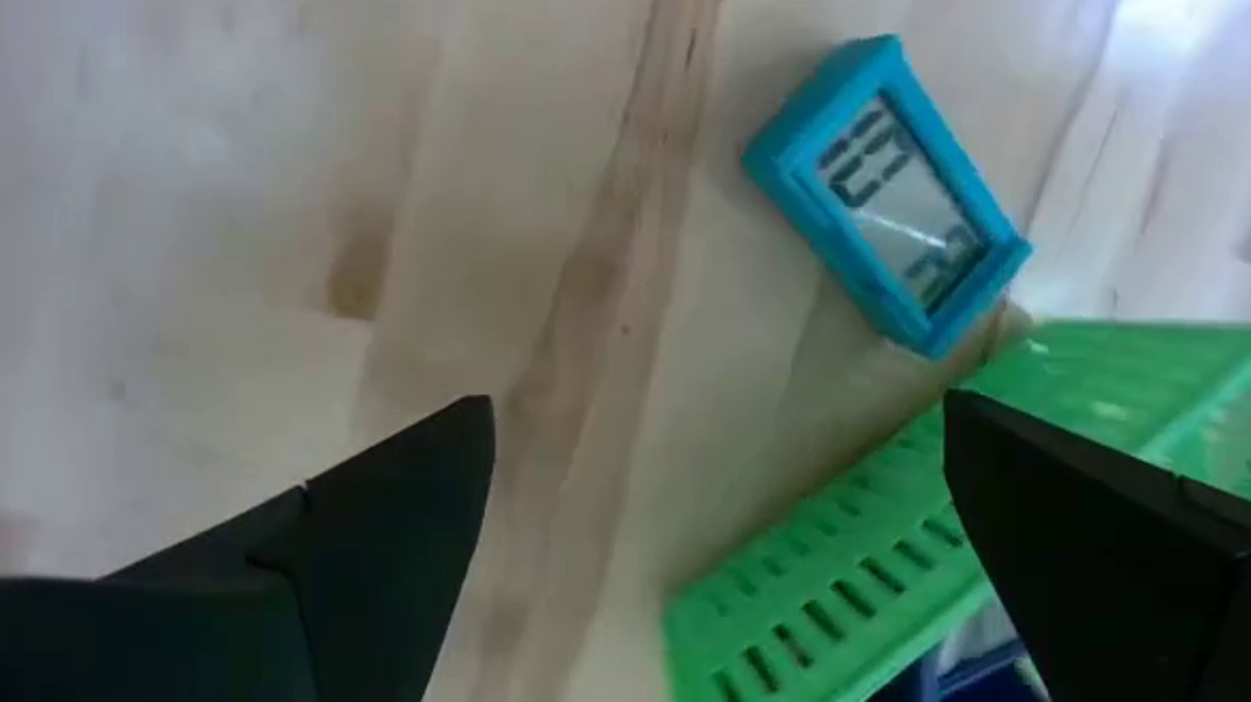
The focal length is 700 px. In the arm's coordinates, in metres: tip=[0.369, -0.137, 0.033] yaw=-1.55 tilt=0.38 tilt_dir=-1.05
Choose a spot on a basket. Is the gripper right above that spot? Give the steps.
Basket: at (1168, 378)
Going straight down, the gripper lands at: (646, 359)
Offset right in the image ≈ 0.092 m
Offset up in the image ≈ 0.001 m
Image right, in the arm's axes = (cos(yaw), sin(yaw)) = (cos(-1.55), sin(-1.55)) = (0.021, -1.000)
Image up, in the arm's axes = (-sin(yaw), cos(yaw)) = (1.000, 0.021)
Move = offset right × image right + offset up × image up = 0.092 × (0.021, -1.000) + 0.001 × (1.000, 0.021) = (0.003, -0.092) m
Target = tip + move = (0.369, -0.137) + (0.003, -0.092) = (0.372, -0.229) m
Distance to move = √(0.003² + (-0.092)²) = 0.092 m
Lined up (within 0.02 m)? 0.092 ≥ 0.02, so no
